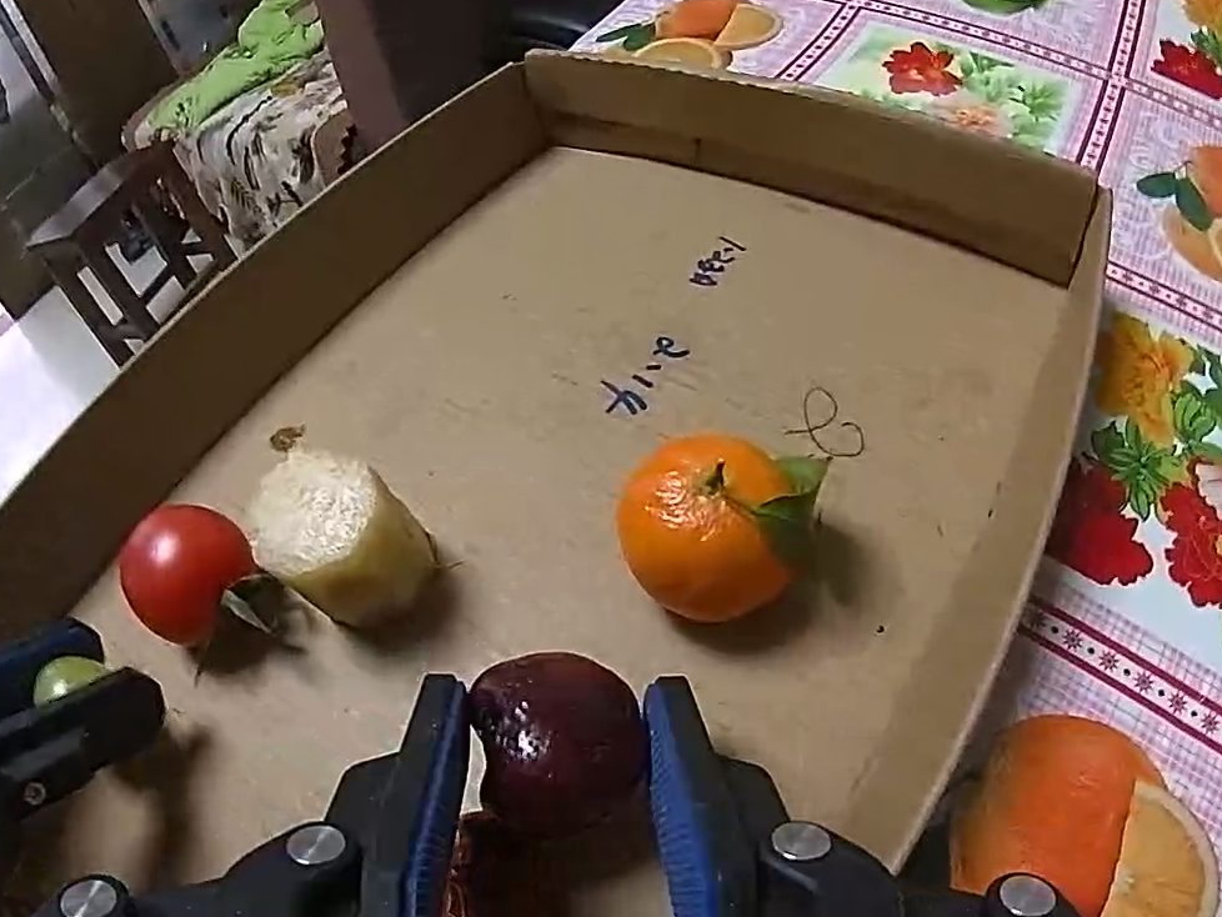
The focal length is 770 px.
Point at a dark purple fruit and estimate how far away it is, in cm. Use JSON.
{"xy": [560, 726], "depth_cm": 11.2}
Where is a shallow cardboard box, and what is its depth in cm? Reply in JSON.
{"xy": [449, 309], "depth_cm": 22.5}
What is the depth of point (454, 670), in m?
0.15
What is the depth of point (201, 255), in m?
1.88
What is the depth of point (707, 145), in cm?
23.1
